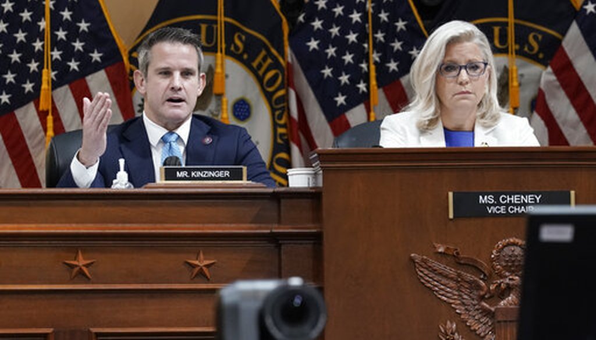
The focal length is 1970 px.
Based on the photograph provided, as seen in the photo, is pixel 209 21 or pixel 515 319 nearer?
pixel 515 319

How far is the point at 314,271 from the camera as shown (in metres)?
6.00

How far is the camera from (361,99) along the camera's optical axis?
11812 mm

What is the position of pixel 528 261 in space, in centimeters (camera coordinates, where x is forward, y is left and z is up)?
(295, -34, -14)

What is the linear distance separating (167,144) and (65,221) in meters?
2.18

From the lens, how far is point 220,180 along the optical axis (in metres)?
6.34

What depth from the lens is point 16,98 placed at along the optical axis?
11500 millimetres

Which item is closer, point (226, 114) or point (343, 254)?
point (343, 254)

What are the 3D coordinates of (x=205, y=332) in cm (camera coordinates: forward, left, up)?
(598, 28, -49)

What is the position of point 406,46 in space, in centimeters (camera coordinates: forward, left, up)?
(1190, -66, 75)

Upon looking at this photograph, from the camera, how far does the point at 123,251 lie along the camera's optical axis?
607cm

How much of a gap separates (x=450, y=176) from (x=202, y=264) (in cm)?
82

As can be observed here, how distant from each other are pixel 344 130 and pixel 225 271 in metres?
5.86

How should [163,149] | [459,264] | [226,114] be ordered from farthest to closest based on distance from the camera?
1. [226,114]
2. [163,149]
3. [459,264]

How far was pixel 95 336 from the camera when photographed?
596cm

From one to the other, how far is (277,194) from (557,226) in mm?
3230

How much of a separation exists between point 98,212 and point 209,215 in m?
0.34

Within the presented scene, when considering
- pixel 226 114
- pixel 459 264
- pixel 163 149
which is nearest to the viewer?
pixel 459 264

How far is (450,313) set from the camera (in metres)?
5.77

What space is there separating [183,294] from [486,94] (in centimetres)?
263

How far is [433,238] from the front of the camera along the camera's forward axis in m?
5.80

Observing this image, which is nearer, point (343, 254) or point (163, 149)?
point (343, 254)

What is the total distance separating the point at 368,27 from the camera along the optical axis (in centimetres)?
1187
